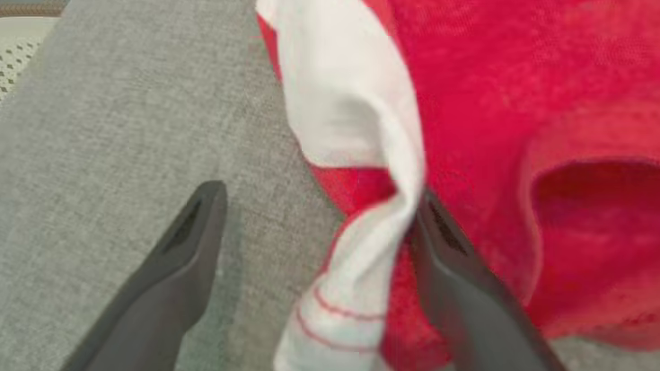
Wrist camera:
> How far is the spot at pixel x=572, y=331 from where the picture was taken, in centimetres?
It's roughly 8.6 centimetres from the lens.
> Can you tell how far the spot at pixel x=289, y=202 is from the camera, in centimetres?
I'd say 11.4 centimetres.
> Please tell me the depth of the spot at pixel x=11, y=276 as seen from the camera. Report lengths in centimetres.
Close to 12.6 centimetres.
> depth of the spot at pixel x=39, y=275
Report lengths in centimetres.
Close to 12.3 centimetres.
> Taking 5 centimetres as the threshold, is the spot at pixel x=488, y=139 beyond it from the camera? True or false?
true
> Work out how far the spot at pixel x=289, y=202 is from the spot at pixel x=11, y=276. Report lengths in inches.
Looks like 3.6 inches.
